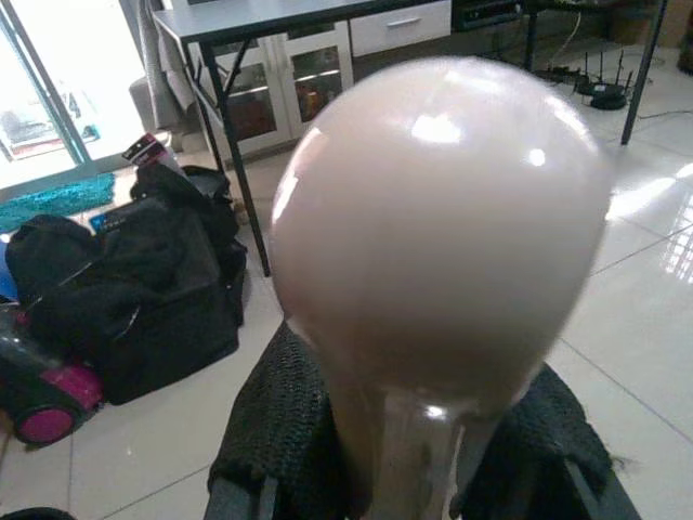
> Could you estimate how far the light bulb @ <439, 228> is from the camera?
~4.6 centimetres.
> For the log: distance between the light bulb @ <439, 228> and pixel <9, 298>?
~109.4 centimetres.
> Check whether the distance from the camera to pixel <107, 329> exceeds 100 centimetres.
No.
